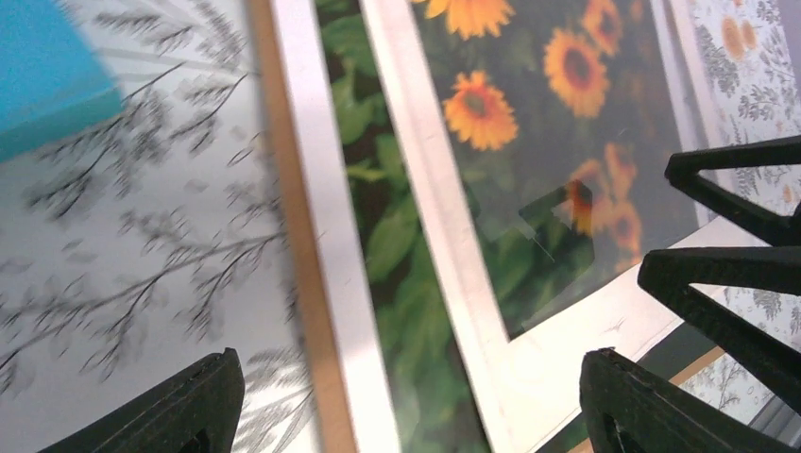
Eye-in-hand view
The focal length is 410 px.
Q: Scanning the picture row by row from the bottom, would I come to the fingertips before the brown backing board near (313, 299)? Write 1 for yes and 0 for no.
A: 1
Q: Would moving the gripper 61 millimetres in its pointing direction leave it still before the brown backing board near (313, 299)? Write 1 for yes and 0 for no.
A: 0
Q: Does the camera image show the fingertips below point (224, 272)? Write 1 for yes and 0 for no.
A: 1
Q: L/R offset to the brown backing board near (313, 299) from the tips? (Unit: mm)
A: left 34
